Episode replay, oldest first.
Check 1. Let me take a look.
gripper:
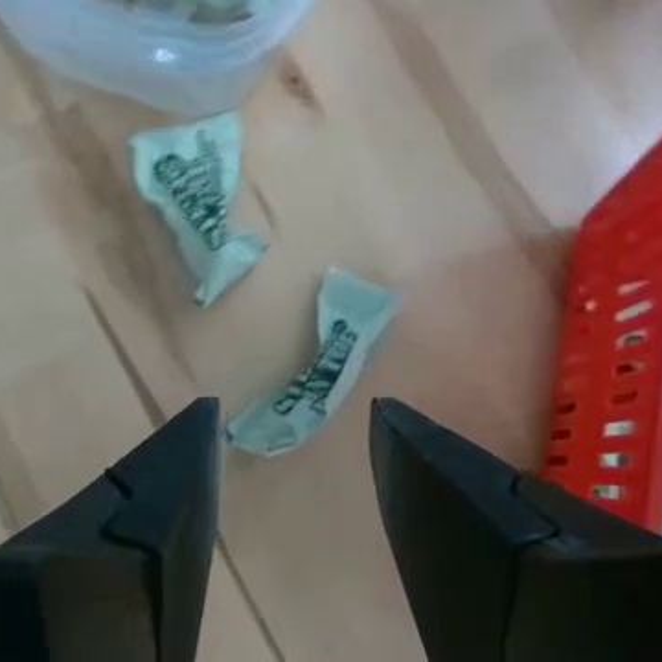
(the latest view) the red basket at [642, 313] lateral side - Right.
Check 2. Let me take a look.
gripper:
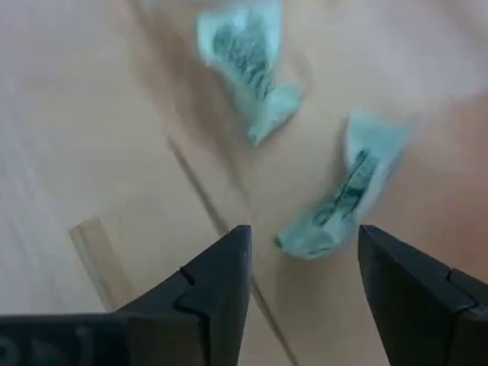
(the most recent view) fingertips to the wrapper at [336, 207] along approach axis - 8 millimetres.
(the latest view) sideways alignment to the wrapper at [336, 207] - Right 8 millimetres.
